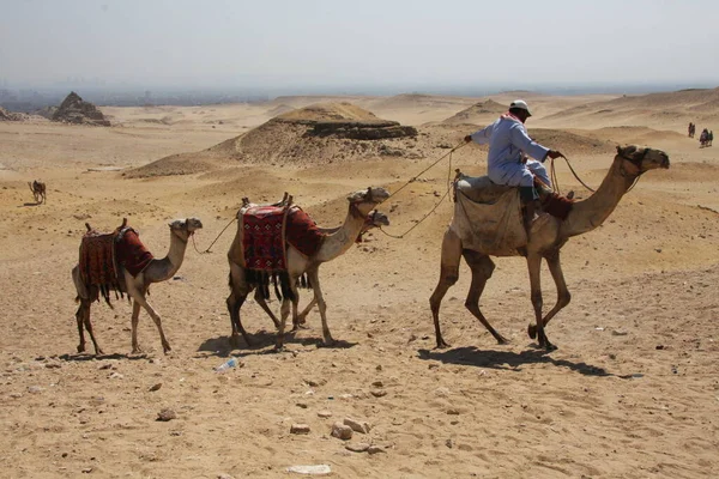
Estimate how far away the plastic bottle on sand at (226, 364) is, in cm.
874.2
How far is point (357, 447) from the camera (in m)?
5.91
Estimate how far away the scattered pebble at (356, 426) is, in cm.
630.1
